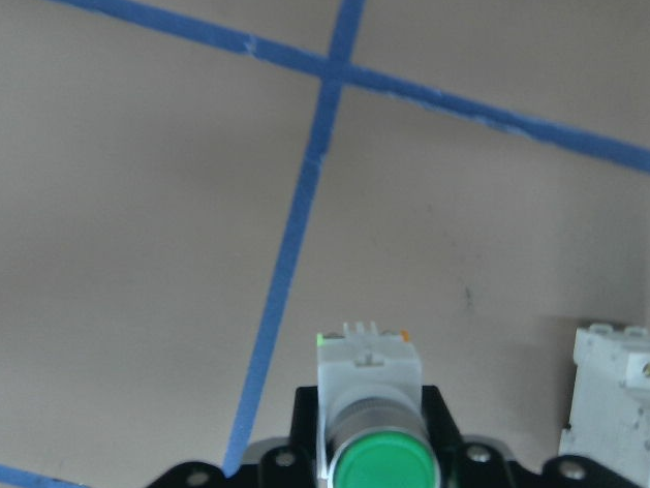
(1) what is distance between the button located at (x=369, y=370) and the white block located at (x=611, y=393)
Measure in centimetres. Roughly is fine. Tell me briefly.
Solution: 13 centimetres
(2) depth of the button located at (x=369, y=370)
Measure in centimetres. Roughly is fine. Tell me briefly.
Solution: It's about 14 centimetres away.
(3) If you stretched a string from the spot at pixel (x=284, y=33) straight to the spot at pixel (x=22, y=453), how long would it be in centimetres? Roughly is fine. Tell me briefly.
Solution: Close to 25 centimetres.
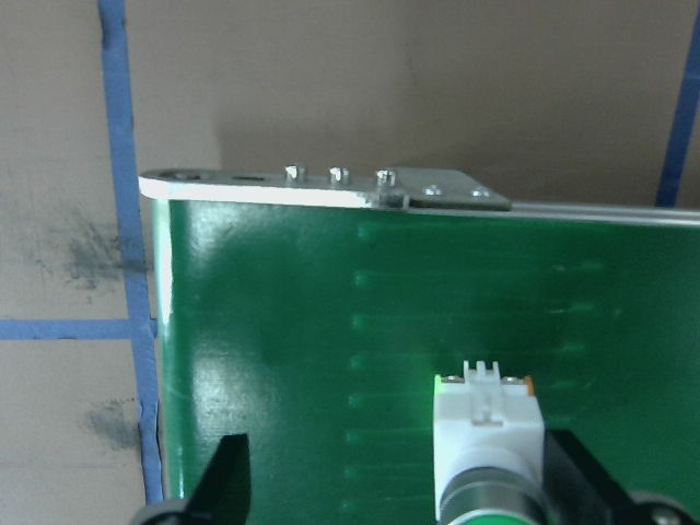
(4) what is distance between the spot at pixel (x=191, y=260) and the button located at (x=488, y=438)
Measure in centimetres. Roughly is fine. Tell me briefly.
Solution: 10 centimetres
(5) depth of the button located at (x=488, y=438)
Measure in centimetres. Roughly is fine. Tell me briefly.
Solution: It's about 15 centimetres away.
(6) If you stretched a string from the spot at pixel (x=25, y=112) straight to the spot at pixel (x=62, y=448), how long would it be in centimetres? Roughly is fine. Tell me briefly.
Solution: Close to 16 centimetres.
